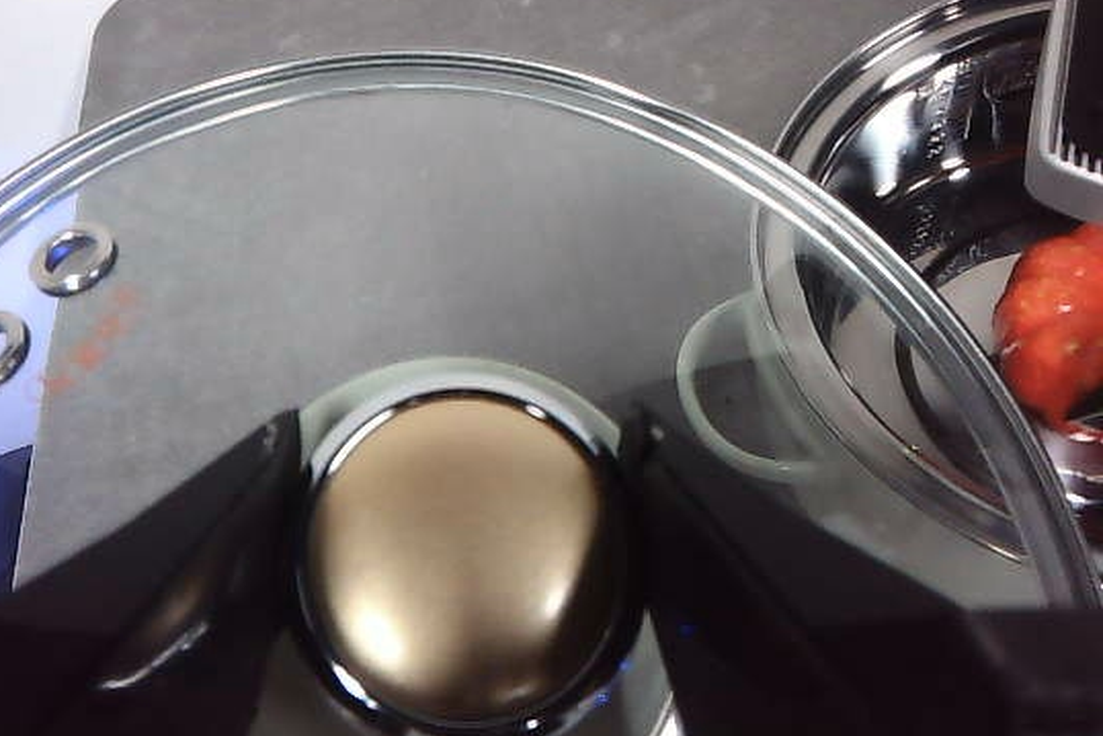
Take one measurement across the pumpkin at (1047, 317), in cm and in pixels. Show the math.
Physical span ≈ 7.1 cm
Edges: (1047, 240), (1047, 425)
Apparent span = 425 - 240 = 185 px
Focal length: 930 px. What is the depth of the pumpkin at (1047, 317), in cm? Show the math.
Depth = focal length × physical span / apparent span = 930 × 7.1 / 185 = 35.7 cm
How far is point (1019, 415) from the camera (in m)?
0.16
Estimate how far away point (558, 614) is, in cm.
10.6
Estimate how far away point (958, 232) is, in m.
0.42
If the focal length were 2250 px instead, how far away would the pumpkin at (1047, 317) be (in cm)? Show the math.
Depth = focal length × physical span / apparent span = 2250 × 7.1 / 185 = 86.4 cm
